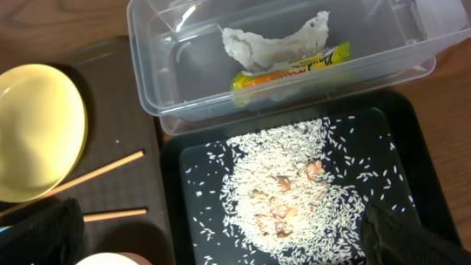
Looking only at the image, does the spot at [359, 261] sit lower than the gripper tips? yes
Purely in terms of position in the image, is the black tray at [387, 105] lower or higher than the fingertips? higher
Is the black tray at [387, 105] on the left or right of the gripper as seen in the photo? right
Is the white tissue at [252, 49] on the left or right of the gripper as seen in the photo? right
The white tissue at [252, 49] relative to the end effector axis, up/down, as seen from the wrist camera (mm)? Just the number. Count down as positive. -10
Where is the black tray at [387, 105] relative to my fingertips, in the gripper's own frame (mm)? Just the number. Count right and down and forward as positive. (184, 39, 215)
